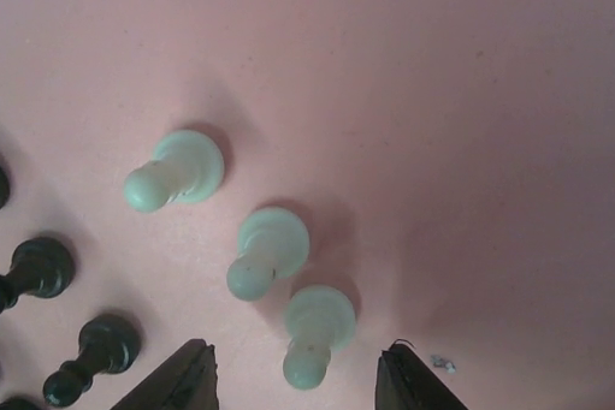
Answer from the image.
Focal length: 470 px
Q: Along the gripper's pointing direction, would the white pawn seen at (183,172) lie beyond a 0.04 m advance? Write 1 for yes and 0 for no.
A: 0
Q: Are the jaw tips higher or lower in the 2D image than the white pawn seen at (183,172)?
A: lower
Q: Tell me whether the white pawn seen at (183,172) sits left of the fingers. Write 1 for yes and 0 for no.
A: 1
